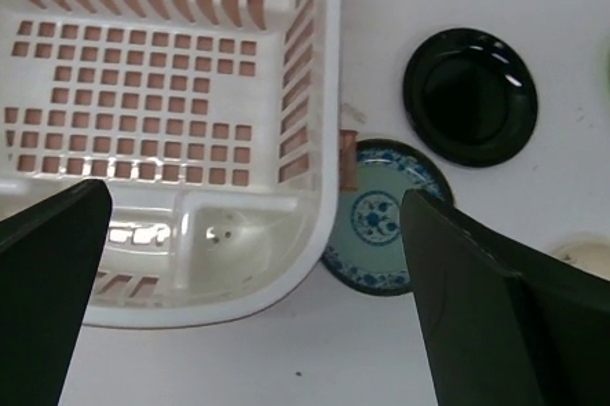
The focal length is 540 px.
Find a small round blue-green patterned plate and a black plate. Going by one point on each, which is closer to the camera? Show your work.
Small round blue-green patterned plate: at (364, 256), depth ≈ 52.2 cm
Black plate: at (468, 87), depth ≈ 57.4 cm
Comparison: 52.2 < 57.4
Answer: small round blue-green patterned plate
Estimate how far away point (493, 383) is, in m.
0.088
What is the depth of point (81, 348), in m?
0.475
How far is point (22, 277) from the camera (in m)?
0.101
